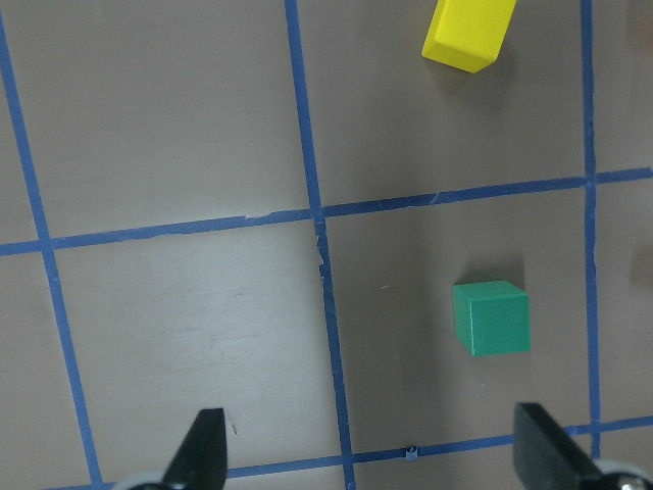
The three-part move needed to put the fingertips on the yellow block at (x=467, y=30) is 0.088 m right, 0.194 m up and 0.211 m forward.
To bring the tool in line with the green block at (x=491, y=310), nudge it right.
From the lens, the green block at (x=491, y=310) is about 0.382 m away.
